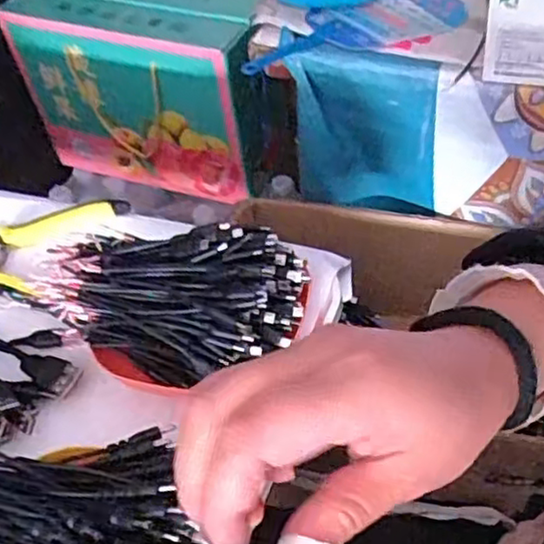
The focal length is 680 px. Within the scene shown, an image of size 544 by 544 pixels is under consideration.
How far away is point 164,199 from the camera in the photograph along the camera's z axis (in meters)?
1.099

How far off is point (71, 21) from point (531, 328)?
0.799m

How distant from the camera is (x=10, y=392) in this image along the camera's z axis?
0.470 m

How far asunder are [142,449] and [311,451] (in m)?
0.219

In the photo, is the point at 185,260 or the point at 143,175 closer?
the point at 185,260

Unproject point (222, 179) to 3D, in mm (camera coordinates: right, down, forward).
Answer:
(-64, -128, 1023)

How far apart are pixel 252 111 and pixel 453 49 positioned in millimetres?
320

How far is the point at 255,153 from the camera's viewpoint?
0.998 m

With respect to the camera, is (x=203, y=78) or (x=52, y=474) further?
(x=203, y=78)

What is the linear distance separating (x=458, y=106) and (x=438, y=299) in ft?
1.347

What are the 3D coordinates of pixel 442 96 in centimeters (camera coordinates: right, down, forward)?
(16.9, -17.1, 68.2)

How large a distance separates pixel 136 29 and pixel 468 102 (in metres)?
0.451

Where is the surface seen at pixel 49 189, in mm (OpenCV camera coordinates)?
(-337, -121, 1154)

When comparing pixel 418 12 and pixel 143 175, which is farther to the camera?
pixel 143 175

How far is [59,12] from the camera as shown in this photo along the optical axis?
950 millimetres

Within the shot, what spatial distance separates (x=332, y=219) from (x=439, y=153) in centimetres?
16.6

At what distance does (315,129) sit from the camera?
79.8cm

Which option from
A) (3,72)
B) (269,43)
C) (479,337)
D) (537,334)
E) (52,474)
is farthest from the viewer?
(3,72)

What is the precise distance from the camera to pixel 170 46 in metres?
0.905

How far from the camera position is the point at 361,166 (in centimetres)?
81.7

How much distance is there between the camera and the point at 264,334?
17.72 inches

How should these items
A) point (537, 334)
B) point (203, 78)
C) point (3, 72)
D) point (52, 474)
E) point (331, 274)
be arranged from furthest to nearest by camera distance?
point (3, 72), point (203, 78), point (331, 274), point (52, 474), point (537, 334)

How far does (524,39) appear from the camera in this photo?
62.1 cm
